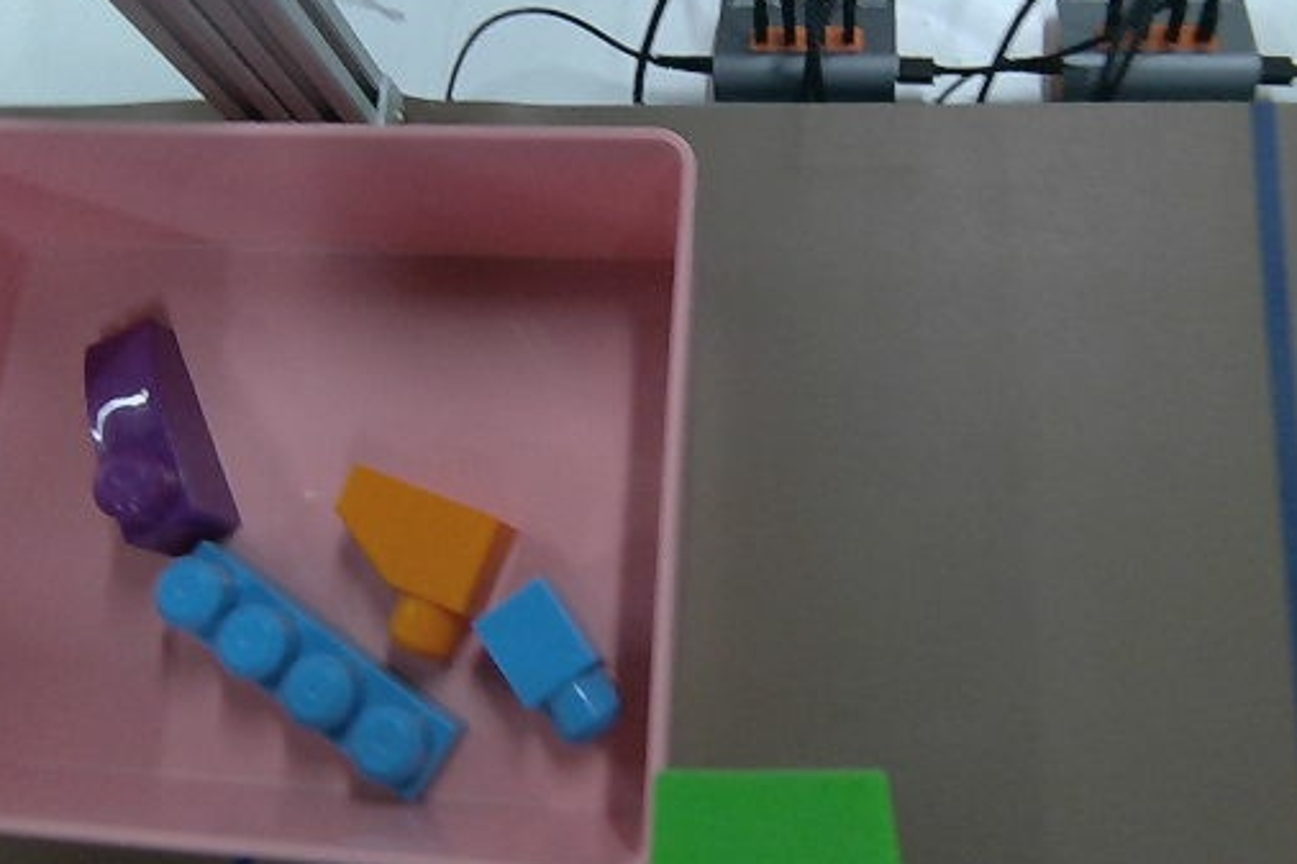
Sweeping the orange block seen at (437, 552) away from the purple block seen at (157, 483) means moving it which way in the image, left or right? Right.
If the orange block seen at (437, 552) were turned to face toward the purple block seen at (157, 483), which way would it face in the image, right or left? Left.
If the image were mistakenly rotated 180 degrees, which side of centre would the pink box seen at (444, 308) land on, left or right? Right.
